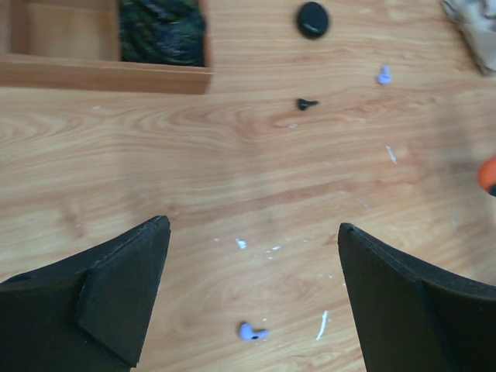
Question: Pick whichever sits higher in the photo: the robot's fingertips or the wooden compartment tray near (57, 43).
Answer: the wooden compartment tray near (57, 43)

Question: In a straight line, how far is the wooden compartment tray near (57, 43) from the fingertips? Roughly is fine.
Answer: 30 centimetres

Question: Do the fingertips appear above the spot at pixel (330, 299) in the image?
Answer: yes

